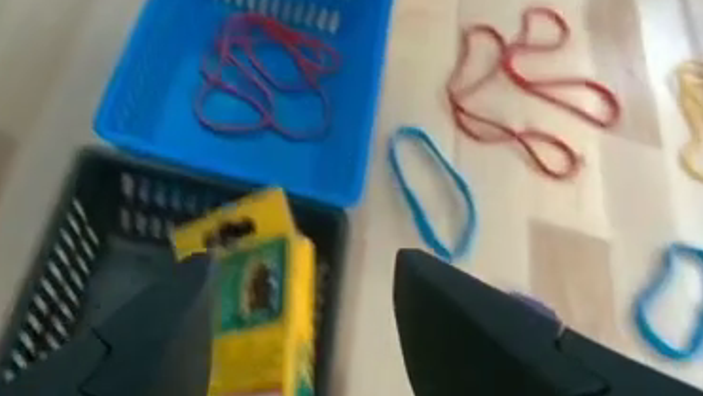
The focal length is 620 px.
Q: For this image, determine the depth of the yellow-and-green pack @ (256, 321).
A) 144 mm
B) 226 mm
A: B) 226 mm
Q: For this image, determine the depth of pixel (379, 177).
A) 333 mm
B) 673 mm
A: A) 333 mm
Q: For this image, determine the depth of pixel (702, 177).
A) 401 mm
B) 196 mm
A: A) 401 mm
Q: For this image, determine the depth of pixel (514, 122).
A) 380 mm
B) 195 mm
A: A) 380 mm
